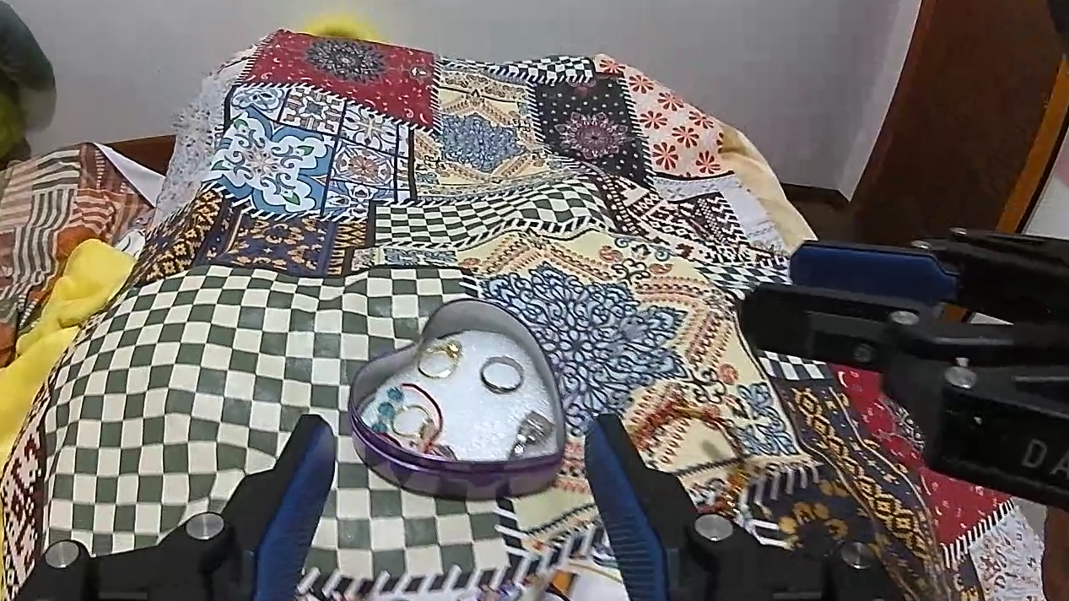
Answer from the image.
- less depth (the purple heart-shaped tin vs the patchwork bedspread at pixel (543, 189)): The purple heart-shaped tin.
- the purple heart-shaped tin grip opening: 0.10 metres.
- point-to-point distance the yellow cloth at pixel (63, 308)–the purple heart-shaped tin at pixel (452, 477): 0.38 metres.
